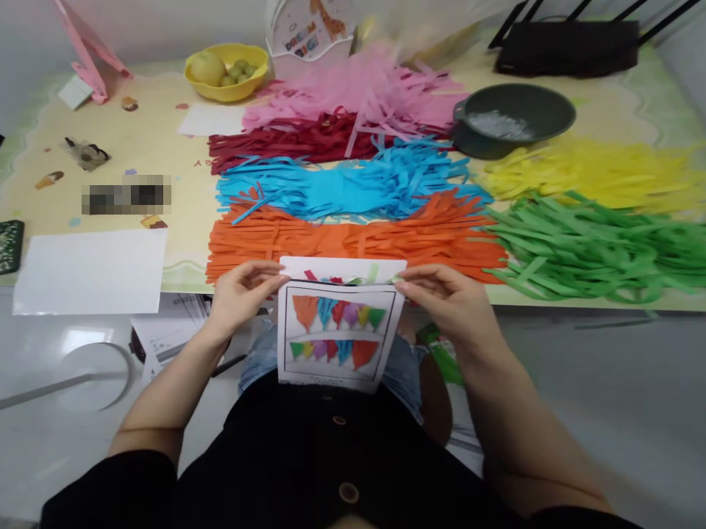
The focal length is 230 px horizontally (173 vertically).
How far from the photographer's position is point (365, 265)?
30.3 centimetres

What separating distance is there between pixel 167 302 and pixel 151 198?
16.48 inches

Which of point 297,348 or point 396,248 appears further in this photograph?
point 396,248

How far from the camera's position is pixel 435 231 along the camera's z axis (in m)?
0.420

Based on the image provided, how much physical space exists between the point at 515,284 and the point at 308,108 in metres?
0.544

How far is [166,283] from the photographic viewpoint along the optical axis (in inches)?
13.02

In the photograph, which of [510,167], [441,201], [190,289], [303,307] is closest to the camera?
[303,307]

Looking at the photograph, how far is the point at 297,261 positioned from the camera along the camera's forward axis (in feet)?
0.948

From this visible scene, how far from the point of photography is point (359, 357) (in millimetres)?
346

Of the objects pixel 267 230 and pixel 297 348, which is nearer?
pixel 297 348

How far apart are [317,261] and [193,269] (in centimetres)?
23.5

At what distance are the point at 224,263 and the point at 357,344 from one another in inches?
10.30

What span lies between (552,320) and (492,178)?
0.725m

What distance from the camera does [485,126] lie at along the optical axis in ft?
1.736

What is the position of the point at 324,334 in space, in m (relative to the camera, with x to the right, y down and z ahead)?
(-0.038, 0.123, 0.316)

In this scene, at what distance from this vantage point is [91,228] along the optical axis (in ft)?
1.053

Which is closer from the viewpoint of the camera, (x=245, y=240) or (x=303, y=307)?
(x=303, y=307)

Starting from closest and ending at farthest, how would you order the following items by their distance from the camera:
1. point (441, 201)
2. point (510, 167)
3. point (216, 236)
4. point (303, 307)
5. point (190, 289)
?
point (303, 307) < point (190, 289) < point (216, 236) < point (441, 201) < point (510, 167)

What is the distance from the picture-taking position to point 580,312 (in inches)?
38.06

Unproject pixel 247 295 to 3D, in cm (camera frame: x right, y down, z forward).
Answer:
(-11.6, 4.7, 24.3)

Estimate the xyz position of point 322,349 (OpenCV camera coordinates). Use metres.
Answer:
(-0.042, 0.158, 0.330)

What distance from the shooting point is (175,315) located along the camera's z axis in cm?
56.6

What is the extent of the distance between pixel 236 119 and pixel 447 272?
582mm
